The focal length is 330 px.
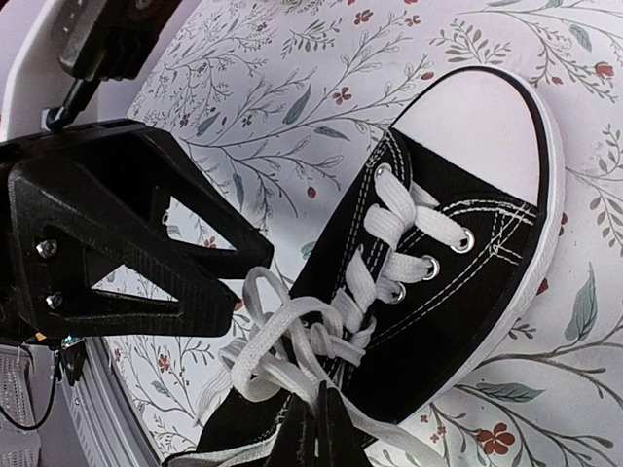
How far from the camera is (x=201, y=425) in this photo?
7.62 inches

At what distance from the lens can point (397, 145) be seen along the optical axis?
0.12m

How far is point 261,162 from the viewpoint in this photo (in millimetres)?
228

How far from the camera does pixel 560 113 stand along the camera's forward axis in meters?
0.12

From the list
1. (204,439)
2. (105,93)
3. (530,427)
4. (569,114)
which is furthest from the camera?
(105,93)

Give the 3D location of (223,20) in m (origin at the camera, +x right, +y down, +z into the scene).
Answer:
(-0.115, -0.271, 0.359)

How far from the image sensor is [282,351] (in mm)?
101

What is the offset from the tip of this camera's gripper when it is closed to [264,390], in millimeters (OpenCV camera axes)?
(-18, 1, 8)

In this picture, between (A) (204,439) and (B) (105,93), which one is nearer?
(A) (204,439)

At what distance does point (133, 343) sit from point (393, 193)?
27.1 cm

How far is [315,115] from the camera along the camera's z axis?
21.2 centimetres

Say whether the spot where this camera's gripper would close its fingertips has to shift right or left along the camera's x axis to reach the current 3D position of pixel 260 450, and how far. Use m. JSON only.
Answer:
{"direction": "left", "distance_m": 0.024}

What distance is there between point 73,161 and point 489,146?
0.14 metres

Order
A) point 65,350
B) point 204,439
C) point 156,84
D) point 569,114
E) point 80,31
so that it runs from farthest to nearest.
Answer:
point 156,84, point 65,350, point 204,439, point 569,114, point 80,31

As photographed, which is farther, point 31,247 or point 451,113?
point 451,113

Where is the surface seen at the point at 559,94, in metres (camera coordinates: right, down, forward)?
(0.124, -0.069, 0.125)

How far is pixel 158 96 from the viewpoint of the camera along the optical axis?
0.40m

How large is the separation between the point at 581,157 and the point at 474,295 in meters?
0.09

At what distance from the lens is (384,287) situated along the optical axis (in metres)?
0.12

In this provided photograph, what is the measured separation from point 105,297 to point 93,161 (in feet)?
0.17

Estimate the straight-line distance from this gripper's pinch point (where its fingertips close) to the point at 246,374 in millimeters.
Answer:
23

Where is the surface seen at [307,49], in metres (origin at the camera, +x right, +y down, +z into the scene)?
(-0.005, -0.146, 0.240)

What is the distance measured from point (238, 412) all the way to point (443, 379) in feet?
0.30

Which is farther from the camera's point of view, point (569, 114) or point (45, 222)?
point (569, 114)

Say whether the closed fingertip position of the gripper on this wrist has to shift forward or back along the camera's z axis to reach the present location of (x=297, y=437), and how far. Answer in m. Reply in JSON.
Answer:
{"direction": "back", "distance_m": 0.027}

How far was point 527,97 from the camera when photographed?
0.333 feet

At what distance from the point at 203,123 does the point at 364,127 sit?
17.7 cm
